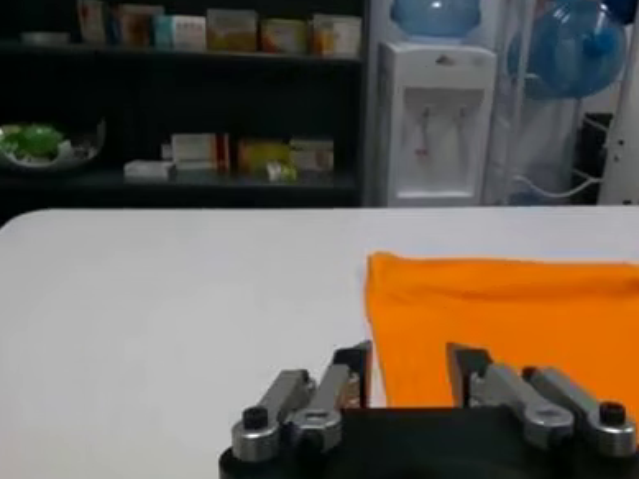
I'm trying to figure out if the point at column 212, row 36 or the point at column 638, row 199 is closer to the camera. Which?
The point at column 212, row 36.
Distance of the point at column 559, row 7 from the lens (metres)?
1.45m.
The point at column 32, row 123 — depth (metres)?
1.83m.
I'd like the distance from the camera to the point at column 155, row 82. Give it in metres.
1.78m.
Estimate how far from the lens the point at column 107, row 107 is. Give it in metres.
1.81m.
